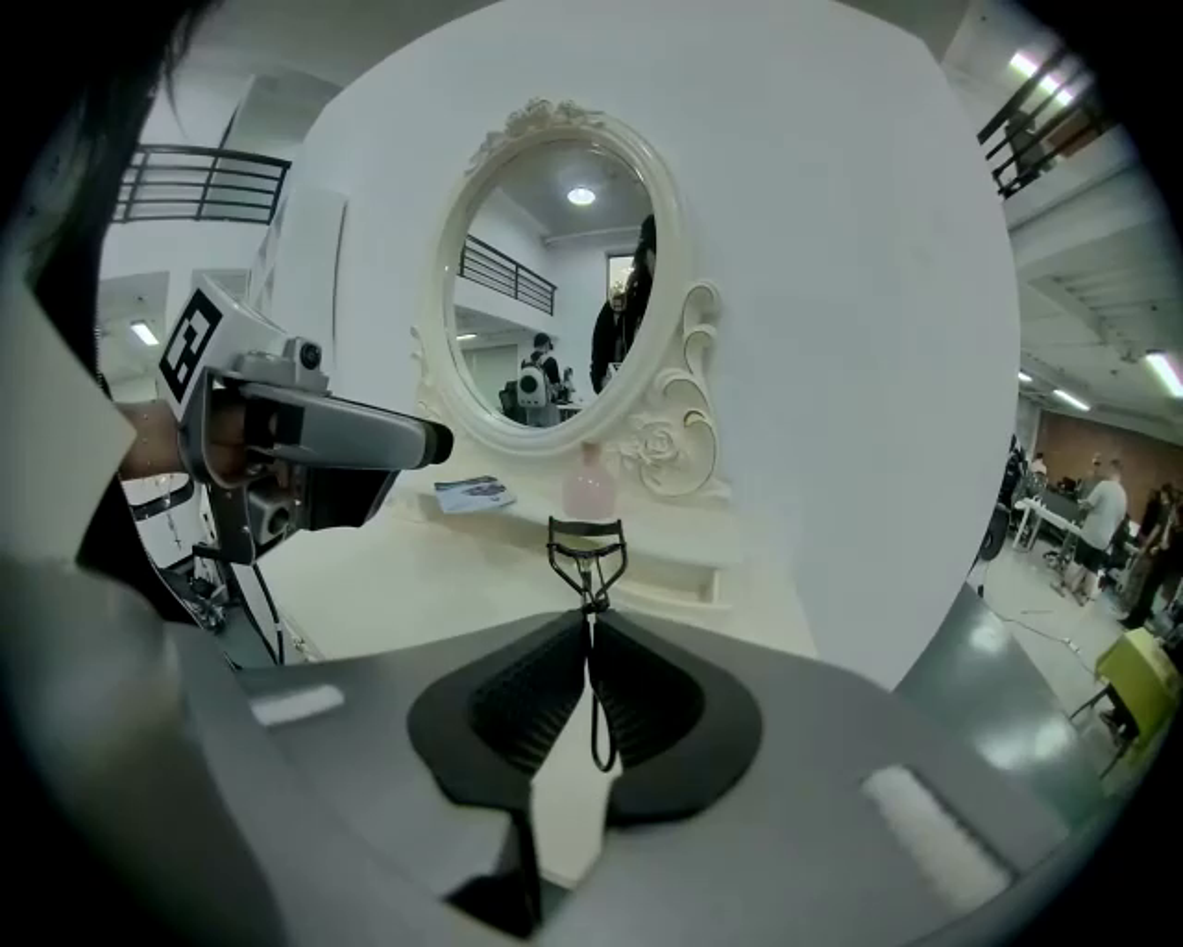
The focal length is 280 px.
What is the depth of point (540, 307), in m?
3.304
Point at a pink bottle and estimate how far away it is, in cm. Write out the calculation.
Position in the image: (588, 489)
Endpoints: (564, 480), (614, 480)
Size in pixels = 614 − 564 = 50 px
Actual size ≈ 6.9 cm
Depth = focal length × actual size ÷ size in pixels = 280 × 6.9 ÷ 50 = 38.6 cm
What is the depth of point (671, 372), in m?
0.371
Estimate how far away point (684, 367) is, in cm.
36.5
